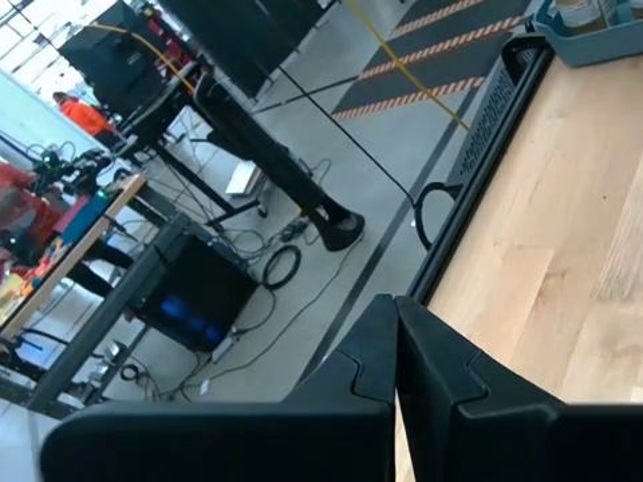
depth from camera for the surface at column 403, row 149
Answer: 2.39 metres
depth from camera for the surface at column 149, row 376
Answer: 2.70 metres
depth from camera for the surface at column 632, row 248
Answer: 0.35 metres
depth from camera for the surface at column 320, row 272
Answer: 2.18 metres
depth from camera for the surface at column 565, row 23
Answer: 0.51 metres
